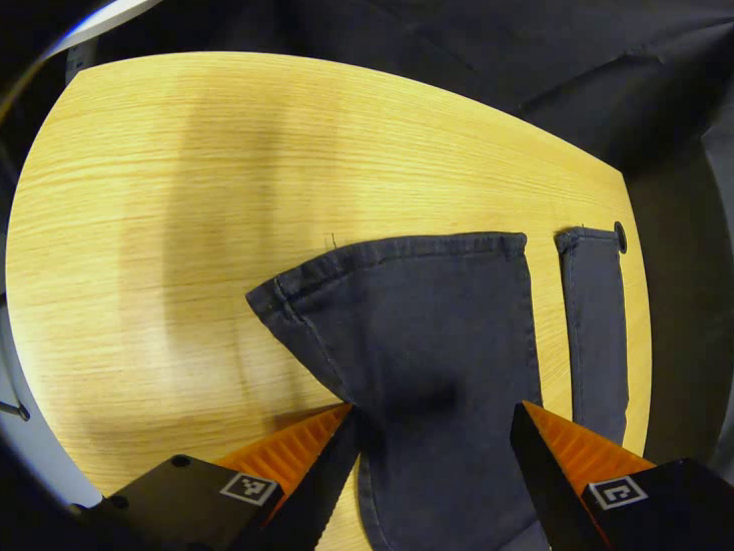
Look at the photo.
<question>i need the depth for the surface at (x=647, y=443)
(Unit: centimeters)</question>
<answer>42.9 centimeters</answer>
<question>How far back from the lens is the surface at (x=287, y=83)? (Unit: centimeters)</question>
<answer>16.0 centimeters</answer>
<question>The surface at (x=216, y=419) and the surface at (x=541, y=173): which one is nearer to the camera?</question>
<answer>The surface at (x=216, y=419)</answer>
